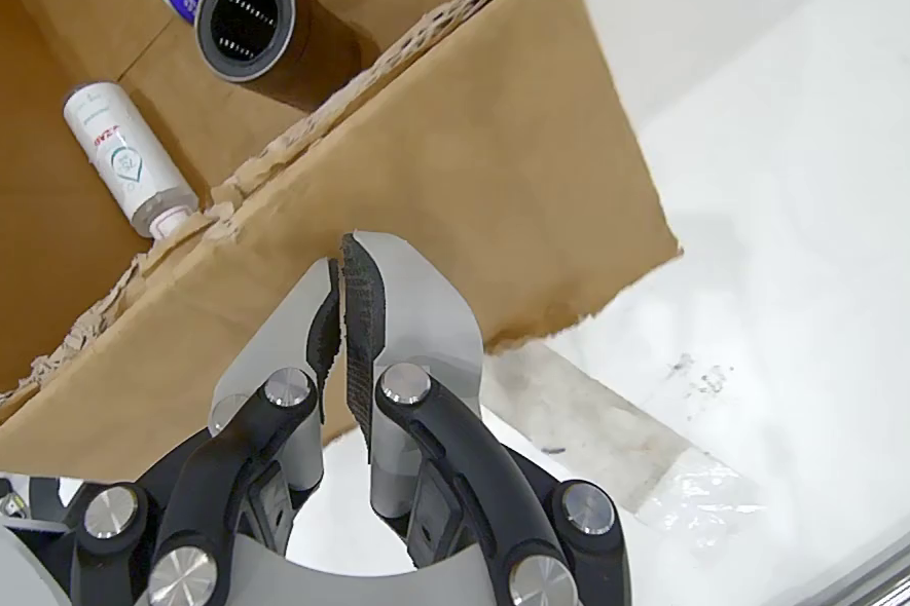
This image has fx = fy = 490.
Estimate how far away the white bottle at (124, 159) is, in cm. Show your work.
Real size ≈ 3.6 cm
Edges: (99, 177), (156, 139)
Size in the image = √((156 − 99)² + (177 − 139)²) = 69 px
Depth = focal length × real size ÷ size in the image = 490 × 3.6 ÷ 69 = 25.6 cm
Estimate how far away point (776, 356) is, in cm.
21.2
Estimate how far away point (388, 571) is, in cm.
28.7
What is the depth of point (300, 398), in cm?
8.3
